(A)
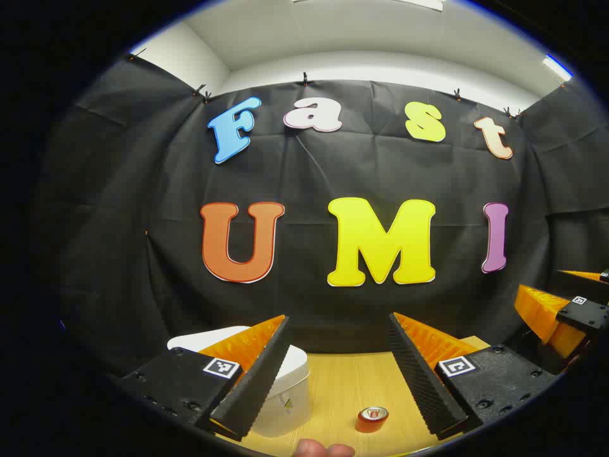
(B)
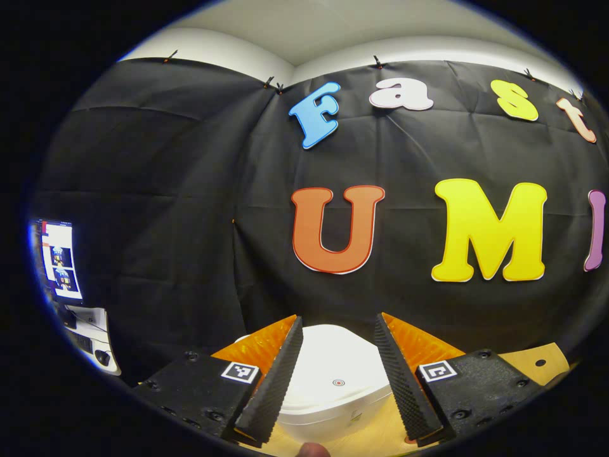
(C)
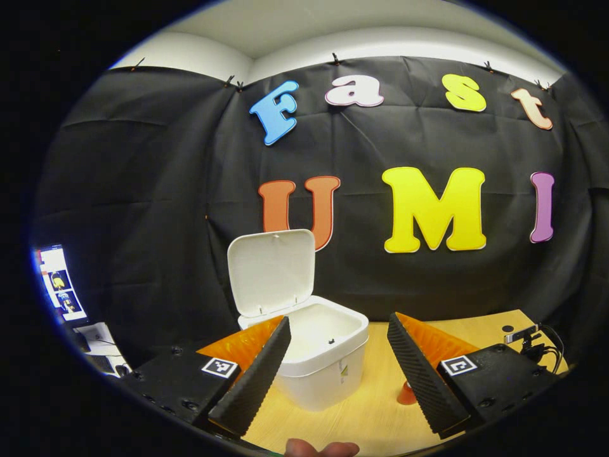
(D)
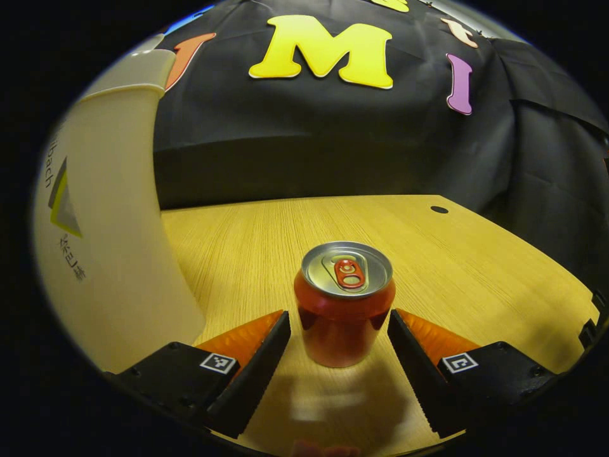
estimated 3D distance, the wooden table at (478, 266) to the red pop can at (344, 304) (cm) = 30.0
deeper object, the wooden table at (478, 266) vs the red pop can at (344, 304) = wooden table
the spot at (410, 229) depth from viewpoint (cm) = 36.1
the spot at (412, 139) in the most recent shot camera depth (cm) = 44.3
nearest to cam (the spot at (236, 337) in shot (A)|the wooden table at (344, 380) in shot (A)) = spot at (236, 337) in shot (A)
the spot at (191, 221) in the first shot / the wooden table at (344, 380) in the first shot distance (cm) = 79.3
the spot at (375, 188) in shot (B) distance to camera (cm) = 53.5
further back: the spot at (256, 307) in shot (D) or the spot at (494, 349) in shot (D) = spot at (256, 307) in shot (D)
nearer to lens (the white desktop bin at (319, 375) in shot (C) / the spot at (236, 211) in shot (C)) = white desktop bin at (319, 375) in shot (C)
